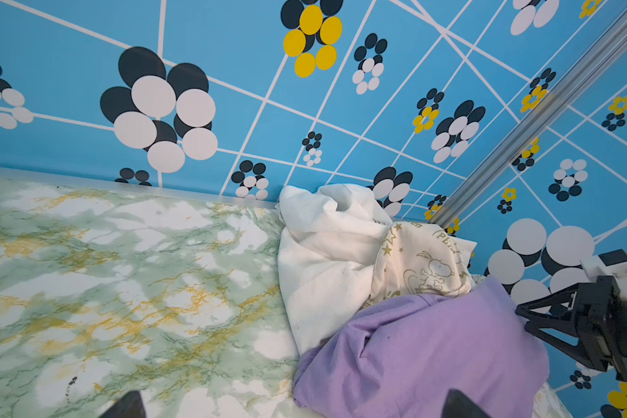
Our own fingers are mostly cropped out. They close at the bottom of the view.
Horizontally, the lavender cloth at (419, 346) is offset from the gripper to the right.
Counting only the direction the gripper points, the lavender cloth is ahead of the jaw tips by 0.191 m.
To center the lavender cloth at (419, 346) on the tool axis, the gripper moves 0.148 m right and 0.176 m down.
